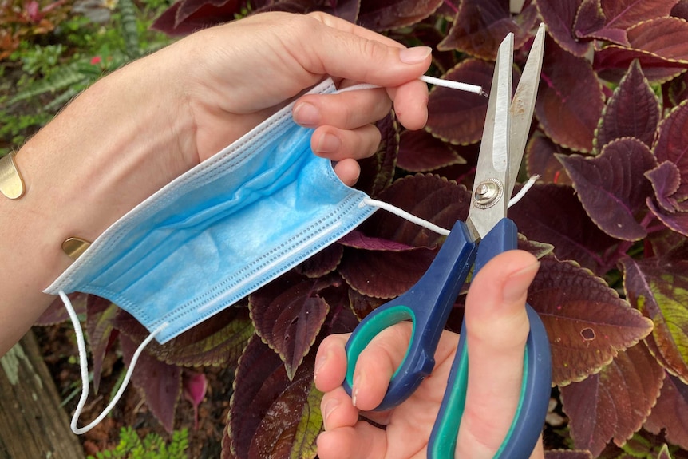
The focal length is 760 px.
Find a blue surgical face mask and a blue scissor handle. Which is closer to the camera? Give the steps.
Blue surgical face mask: pixel (219, 236), depth ≈ 39.6 cm
Blue scissor handle: pixel (421, 314), depth ≈ 30.2 cm
Compare the depths: 30.2 < 39.6
Answer: blue scissor handle
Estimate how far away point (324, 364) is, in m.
0.309
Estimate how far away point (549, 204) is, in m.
0.391
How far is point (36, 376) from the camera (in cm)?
48.4
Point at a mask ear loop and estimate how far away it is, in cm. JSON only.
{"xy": [86, 369], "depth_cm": 35.7}
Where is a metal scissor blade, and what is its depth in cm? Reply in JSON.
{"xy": [493, 148], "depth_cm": 30.3}
